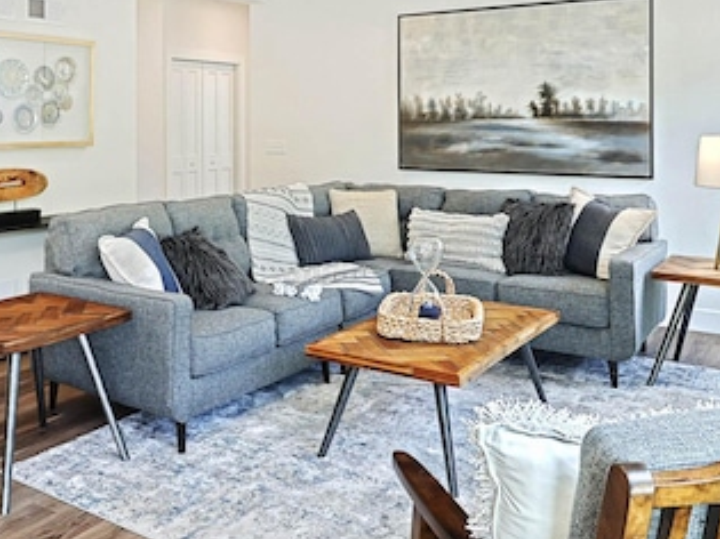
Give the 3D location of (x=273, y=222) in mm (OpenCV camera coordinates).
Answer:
(-505, -269, 4829)

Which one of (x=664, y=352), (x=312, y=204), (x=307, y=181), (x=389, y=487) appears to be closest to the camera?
(x=389, y=487)

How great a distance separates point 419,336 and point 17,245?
9.45 feet

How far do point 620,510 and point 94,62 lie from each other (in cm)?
507

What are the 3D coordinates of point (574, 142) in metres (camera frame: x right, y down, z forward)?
(1.43, -0.86, 5.92)

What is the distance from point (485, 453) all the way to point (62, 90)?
4.54m

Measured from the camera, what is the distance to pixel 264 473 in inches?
123

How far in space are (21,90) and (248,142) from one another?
2.83 m

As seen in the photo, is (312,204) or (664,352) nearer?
(664,352)

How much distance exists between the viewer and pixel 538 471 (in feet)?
4.27

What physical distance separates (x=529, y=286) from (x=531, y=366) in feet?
2.13

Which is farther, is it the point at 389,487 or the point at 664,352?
the point at 664,352

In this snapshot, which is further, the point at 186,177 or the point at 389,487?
the point at 186,177

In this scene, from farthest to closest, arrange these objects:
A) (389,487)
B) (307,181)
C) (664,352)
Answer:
(307,181), (664,352), (389,487)

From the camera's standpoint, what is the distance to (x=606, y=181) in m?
5.87

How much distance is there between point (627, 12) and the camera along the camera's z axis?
5.68 metres

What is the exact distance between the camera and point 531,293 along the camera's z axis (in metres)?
4.55

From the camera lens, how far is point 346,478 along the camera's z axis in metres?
3.12

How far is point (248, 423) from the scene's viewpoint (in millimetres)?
3657

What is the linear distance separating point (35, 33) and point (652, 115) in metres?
3.92

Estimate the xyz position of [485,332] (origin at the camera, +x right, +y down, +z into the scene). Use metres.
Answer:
(0.50, 0.25, 3.49)

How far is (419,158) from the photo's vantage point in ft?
21.4

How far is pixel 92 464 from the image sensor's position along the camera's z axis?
316 centimetres
